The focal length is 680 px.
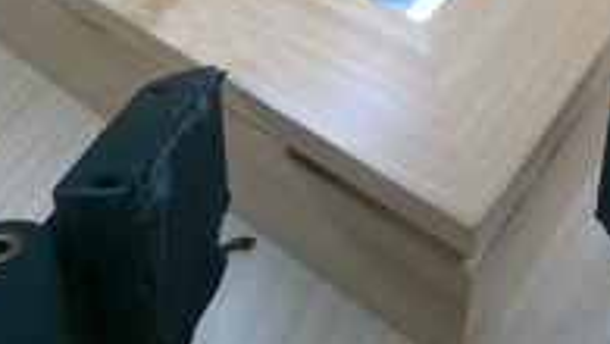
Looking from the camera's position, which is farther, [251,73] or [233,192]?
[233,192]

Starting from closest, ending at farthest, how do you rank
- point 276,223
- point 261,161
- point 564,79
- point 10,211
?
point 564,79, point 261,161, point 276,223, point 10,211

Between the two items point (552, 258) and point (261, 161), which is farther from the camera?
point (552, 258)

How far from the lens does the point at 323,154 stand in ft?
0.327

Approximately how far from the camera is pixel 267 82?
10.2 centimetres

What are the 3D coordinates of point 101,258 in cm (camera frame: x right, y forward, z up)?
(-2.2, 7.6, -0.9)

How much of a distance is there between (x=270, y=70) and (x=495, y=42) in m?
0.034

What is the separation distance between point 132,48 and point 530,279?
0.110 m

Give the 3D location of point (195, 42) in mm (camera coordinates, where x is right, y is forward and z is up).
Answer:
(-17, 108, 21)

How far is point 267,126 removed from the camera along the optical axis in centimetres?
10.8

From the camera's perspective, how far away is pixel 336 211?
119 mm

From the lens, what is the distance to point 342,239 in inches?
5.24

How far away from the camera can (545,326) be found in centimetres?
16.2

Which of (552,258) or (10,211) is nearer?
(552,258)

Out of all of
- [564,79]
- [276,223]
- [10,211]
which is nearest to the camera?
[564,79]

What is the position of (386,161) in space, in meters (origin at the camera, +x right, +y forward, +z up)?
(0.012, 0.096, 0.002)

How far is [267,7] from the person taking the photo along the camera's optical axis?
10.8 centimetres

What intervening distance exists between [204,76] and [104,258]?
33 mm

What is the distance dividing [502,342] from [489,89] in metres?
0.089

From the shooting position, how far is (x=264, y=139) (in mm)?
113

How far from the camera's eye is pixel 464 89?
0.095 meters

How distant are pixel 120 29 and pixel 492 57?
6.4 centimetres

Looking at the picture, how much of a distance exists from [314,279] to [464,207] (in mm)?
89
